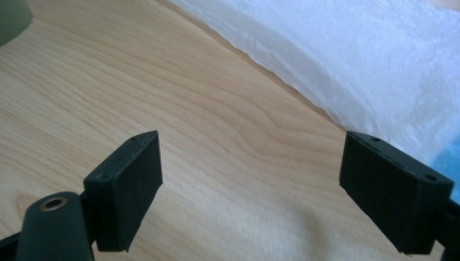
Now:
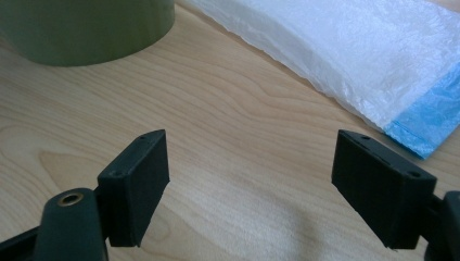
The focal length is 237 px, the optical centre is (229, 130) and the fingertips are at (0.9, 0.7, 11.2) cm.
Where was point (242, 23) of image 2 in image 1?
[250, 40]
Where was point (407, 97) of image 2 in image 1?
[443, 134]
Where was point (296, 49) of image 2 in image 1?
[311, 73]
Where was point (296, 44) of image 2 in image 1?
[312, 67]
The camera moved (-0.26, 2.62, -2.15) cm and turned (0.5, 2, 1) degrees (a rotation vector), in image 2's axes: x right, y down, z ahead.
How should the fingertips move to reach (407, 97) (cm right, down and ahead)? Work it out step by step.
Match in image 1: (443, 134)
Lens distortion: small
Corrected for the turn = (443, 134) rotated by (-0.5, -2, -1) degrees = (429, 132)
Parallax in y = 132 − 97 = 35 px
Pixels from centre = 132 − 130 = 2 px
Depth = (focal length × move down − pixels from centre × move ahead) ÷ parallax = (237 × 2.62 − 2 × (-2.15)) ÷ 35 = (620.94 − (-4.3)) ÷ 35 = 625.24 ÷ 35 = 17.9 cm
Right of the camera ≈ 13.6 cm
Down from the camera ≈ -2.5 cm
From the fingertips = (right, down, depth) − fingertips = (13.6, -2.5, 17.9) − (0.9, 0.7, 11.2) = (12.7, -3.2, 6.7) cm
Between the fingers? no
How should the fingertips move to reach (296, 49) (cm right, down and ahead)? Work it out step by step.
Match in image 1: (311, 73)
Lens distortion: small
Corrected for the turn = (311, 73) rotated by (-0.5, -2, -1) degrees = (301, 74)
Parallax in y = 74 − 49 = 25 px
Pixels from centre = 74 − 130 = -56 px
Depth = (focal length × move down − pixels from centre × move ahead) ÷ parallax = (237 × 2.62 − (-56) × (-2.15)) ÷ 25 = (620.94 − 120.4) ÷ 25 = 500.54 ÷ 25 = 20.0 cm
Right of the camera = (x − centre x) × depth ÷ focal length = (296 − 229) × 20.0 ÷ 237 = 5.7 cm
Down from the camera = (y − centre y) × depth ÷ focal length = (49 − 130) × 20.0 ÷ 237 = -6.8 cm
From the fingertips = (right, down, depth) − fingertips = (5.7, -6.8, 20.0) − (0.9, 0.7, 11.2) = (4.8, -7.5, 8.8) cm
Between the fingers? no
